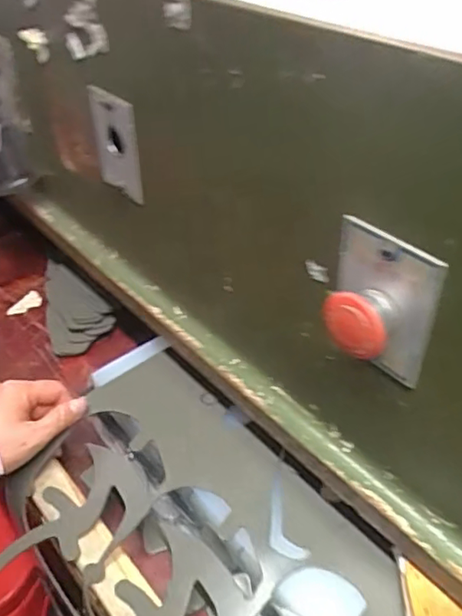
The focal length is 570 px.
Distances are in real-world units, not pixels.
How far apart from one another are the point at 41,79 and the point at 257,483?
42.5cm

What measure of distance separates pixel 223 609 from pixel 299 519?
8.4cm

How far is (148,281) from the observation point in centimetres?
55.8

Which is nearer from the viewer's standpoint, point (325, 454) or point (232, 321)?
point (325, 454)

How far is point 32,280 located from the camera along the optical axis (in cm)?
72.2

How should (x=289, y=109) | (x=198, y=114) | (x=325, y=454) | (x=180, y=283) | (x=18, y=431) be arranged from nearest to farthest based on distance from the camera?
(x=289, y=109) < (x=198, y=114) < (x=325, y=454) < (x=18, y=431) < (x=180, y=283)

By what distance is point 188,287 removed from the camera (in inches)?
20.40

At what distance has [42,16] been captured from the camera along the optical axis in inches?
18.90

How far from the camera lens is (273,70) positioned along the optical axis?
28.9 cm

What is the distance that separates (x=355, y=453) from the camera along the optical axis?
0.410 metres

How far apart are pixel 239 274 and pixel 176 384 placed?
5.97 inches

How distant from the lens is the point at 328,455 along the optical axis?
413 millimetres

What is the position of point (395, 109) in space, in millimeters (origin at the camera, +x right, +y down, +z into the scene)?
(76, -92, 259)

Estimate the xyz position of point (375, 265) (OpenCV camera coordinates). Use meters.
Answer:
(0.079, -0.023, 0.308)

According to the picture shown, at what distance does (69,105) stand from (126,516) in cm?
36.7

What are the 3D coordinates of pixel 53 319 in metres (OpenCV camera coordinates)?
(-0.209, 0.012, 0.673)

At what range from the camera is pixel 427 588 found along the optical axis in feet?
1.205

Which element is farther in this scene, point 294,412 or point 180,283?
point 180,283

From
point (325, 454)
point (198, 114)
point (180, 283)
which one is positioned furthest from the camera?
point (180, 283)

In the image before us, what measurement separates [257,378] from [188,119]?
209 mm

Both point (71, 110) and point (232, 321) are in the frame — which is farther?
point (71, 110)

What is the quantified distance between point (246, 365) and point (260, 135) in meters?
0.200

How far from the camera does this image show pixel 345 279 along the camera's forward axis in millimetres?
331
